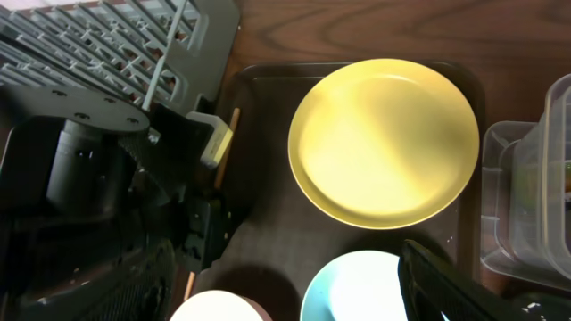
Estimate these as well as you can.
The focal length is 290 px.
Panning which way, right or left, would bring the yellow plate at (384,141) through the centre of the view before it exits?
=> right
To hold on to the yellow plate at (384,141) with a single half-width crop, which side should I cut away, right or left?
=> left
